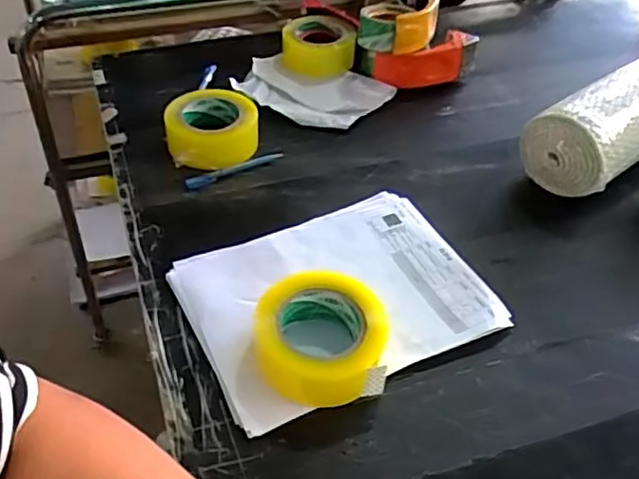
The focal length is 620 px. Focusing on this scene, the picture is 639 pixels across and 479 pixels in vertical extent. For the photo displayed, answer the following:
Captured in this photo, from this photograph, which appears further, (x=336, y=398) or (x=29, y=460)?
(x=336, y=398)

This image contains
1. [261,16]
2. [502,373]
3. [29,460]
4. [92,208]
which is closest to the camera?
[29,460]

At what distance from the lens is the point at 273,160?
2.707 feet

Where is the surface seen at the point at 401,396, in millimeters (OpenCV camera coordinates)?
(77, 148, 594)

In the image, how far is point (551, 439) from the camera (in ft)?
1.881

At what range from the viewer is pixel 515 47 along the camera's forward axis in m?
1.133

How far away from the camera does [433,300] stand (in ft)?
2.219

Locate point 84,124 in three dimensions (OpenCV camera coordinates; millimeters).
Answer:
(-535, -263, 1390)

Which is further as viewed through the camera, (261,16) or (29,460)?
(261,16)

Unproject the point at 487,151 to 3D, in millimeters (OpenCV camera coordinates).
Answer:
(228, -120, 868)

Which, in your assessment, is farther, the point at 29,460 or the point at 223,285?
the point at 223,285

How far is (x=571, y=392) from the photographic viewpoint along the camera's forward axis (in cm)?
61.3

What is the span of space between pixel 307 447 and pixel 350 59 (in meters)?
0.641

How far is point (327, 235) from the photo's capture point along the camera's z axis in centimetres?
73.3

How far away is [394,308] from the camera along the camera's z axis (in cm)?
65.9

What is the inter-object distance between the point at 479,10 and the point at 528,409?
0.882 meters

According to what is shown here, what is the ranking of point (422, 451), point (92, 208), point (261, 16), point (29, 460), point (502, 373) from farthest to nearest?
point (92, 208)
point (261, 16)
point (502, 373)
point (422, 451)
point (29, 460)

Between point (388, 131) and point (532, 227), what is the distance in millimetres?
243

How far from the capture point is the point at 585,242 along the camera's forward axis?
772 mm

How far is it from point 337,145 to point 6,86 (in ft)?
7.086

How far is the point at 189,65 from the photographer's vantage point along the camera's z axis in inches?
41.02

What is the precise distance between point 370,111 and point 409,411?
486mm

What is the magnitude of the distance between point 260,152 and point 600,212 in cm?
44.2
